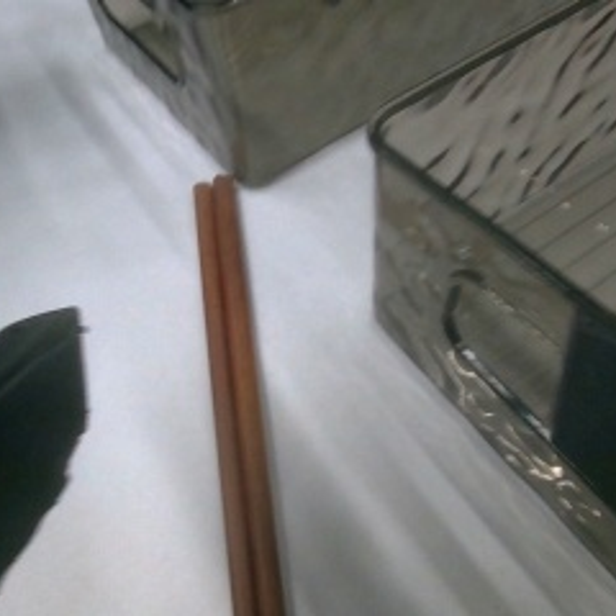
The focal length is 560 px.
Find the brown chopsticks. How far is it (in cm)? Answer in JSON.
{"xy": [227, 319], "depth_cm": 18.7}
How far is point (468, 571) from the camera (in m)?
0.142
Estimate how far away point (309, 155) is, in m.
0.227
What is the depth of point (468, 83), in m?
0.135
